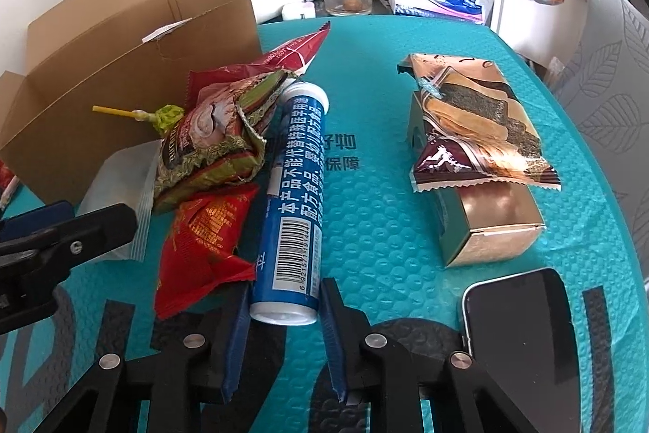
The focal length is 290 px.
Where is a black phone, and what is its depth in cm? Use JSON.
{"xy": [516, 319], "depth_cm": 9.5}
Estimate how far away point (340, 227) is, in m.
0.148
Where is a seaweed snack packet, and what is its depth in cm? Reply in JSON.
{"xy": [198, 260], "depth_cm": 12.1}
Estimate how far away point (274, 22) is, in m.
0.331
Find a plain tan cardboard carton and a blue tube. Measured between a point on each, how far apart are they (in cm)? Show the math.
Plain tan cardboard carton: pixel (85, 56), depth ~ 28.3 cm
Blue tube: pixel (289, 260), depth ~ 11.1 cm
Offset across the image ~ 36.6 cm
Depth offset = 28.3 - 11.1 = 17.2 cm
Distance = sqrt(offset across the image**2 + depth offset**2) = sqrt(36.6**2 + 17.2**2) = 40.4 cm
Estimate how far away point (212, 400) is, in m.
0.063
